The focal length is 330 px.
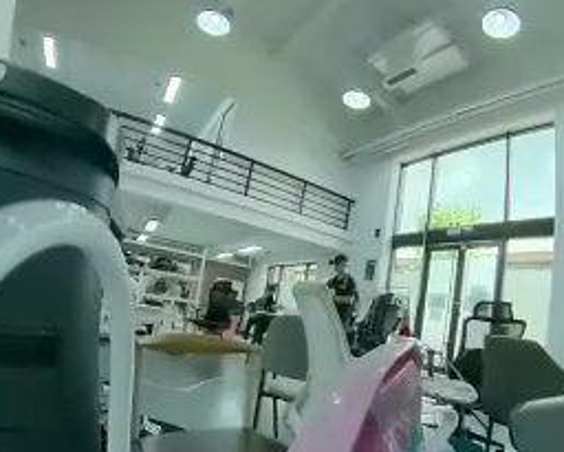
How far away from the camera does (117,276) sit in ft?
0.549

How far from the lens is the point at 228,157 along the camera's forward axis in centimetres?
639.5

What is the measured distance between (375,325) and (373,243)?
2.102m

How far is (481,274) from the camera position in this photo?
4726mm

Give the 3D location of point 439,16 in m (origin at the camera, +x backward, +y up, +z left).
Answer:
(-4.462, 3.262, -2.138)

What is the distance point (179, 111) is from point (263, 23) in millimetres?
2164

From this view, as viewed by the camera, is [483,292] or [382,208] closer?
[483,292]

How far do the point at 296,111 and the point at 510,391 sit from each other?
21.419 ft

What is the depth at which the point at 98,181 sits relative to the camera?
1.631 feet

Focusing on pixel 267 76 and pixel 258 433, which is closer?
pixel 258 433

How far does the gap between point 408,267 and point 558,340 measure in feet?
10.034

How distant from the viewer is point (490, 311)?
2172 mm

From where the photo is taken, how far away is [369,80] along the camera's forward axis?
609.6 cm

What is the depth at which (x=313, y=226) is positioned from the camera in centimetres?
668.8

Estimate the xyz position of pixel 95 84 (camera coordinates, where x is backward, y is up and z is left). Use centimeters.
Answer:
(-581.1, 256.2, 329.6)

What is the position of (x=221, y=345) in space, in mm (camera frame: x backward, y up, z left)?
(-956, -344, 189)

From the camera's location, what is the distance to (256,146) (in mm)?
6508

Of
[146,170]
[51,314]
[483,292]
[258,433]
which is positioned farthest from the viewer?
[146,170]

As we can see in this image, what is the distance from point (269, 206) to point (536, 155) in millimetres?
4654

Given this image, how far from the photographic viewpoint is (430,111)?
18.690 feet

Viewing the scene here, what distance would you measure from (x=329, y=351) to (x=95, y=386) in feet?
1.995

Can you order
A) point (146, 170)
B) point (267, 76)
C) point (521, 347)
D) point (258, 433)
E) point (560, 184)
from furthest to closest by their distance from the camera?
point (267, 76), point (146, 170), point (560, 184), point (521, 347), point (258, 433)

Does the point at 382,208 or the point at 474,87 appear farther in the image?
the point at 382,208
